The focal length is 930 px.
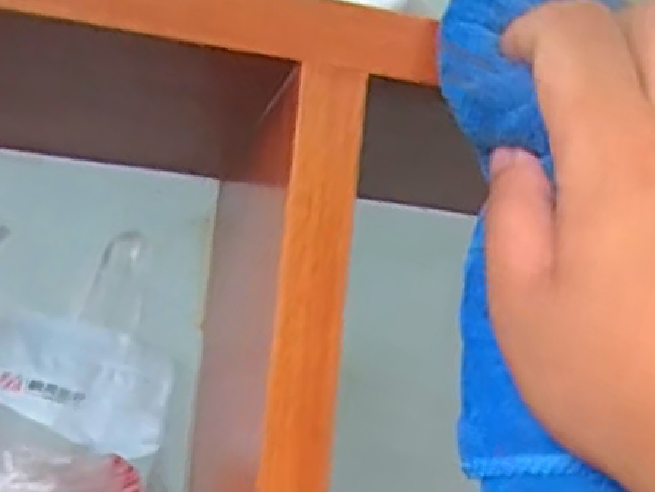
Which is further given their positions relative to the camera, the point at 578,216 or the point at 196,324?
the point at 196,324

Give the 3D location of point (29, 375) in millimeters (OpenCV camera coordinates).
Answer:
(-135, 59, 425)

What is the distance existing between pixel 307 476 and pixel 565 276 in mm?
105

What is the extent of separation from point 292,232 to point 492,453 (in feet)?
0.30

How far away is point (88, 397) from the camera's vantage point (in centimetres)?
43.4

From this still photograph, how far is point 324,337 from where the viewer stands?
0.29 metres

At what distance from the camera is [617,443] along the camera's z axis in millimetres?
220

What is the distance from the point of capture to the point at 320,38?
29.8 cm

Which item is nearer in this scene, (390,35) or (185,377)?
(390,35)

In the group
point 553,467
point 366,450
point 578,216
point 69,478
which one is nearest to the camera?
point 578,216

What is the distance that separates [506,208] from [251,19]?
99 mm

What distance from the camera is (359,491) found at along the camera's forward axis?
0.53 metres

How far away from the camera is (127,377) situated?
0.45 metres

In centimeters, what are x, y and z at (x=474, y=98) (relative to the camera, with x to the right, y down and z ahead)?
(4.4, -4.3, 28.0)

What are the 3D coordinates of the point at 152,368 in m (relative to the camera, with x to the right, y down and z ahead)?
(-0.086, 0.060, 0.457)

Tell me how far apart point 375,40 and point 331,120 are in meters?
0.03

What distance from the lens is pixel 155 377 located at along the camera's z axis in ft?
1.49

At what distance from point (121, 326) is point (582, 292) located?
0.29m

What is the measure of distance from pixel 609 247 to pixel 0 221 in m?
0.32

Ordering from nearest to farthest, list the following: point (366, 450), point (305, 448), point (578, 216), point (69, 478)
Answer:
point (578, 216), point (305, 448), point (69, 478), point (366, 450)

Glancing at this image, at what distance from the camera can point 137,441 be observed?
1.431ft

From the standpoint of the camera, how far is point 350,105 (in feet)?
0.97

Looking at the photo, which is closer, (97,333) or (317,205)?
(317,205)
